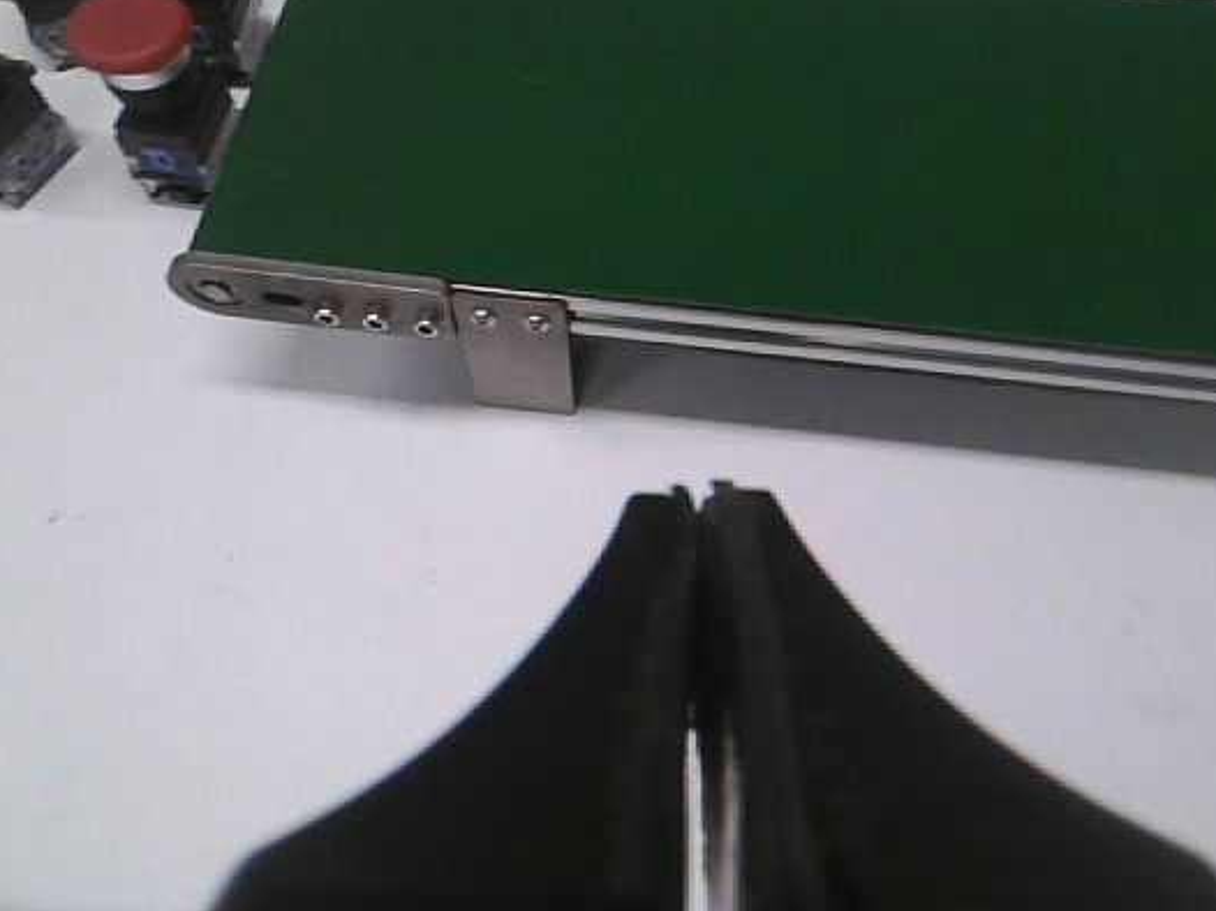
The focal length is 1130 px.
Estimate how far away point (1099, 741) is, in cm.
33.3
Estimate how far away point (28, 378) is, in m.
0.379
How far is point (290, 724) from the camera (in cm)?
32.5
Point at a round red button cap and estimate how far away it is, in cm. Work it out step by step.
Pixel: (132, 28)
Edges: (68, 28), (190, 28)
Apparent size = 190 − 68 = 122 px
Physical size ≈ 3.7 cm
Depth = focal length × physical size ÷ apparent size = 1130 × 3.7 ÷ 122 = 34.3 cm
